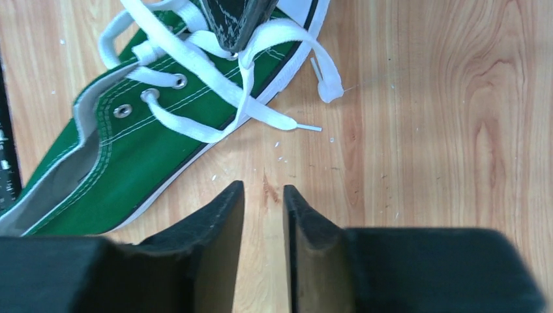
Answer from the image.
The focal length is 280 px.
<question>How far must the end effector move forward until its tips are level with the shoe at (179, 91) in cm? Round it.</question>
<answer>5 cm.</answer>
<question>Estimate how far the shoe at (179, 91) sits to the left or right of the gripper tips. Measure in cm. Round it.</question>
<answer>Left: 5 cm.</answer>
